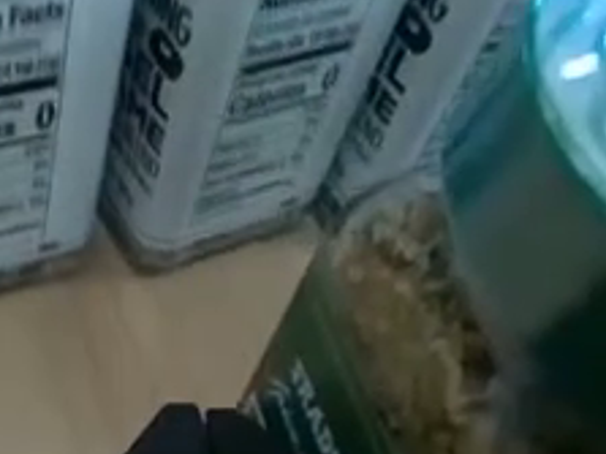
Between the point at x=58, y=80 and the point at x=243, y=186, what's the distance, in cm? Roughly is fine. Number only. -> 5
How much distance lies between the point at x=514, y=175 and the point at x=235, y=107, point to point, in cm? Roughly is fine. Number only. -> 8
Not the pixel distance, the real one: how far is the point at x=137, y=243 from the point at x=408, y=31, in cm? Roughly is fine. Number only. -> 6
